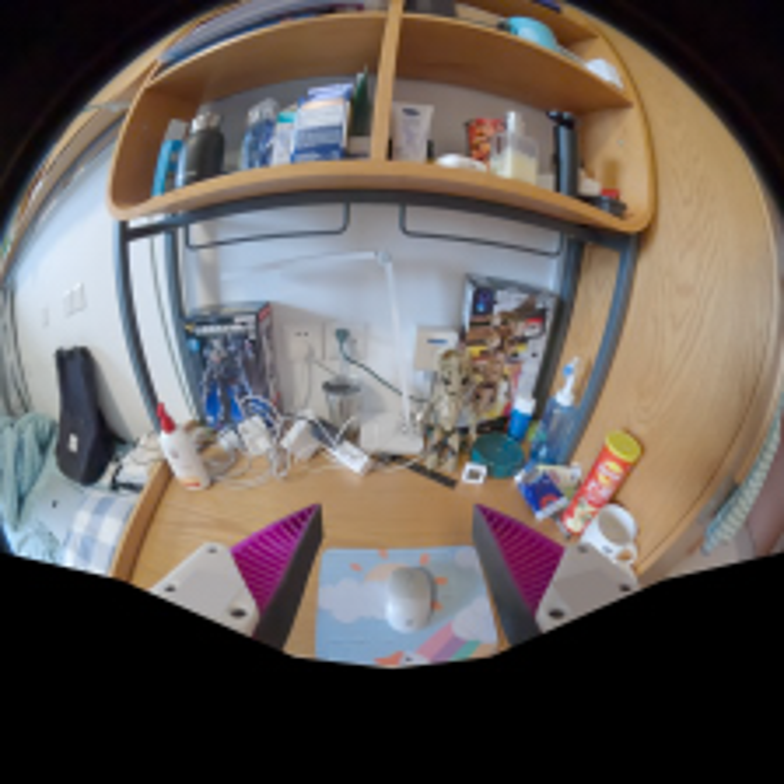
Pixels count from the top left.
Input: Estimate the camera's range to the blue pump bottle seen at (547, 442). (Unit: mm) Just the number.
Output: 630
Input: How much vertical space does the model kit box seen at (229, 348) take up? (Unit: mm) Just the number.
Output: 305
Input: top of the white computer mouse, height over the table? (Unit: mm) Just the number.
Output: 50
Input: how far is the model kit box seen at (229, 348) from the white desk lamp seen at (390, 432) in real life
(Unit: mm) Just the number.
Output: 403
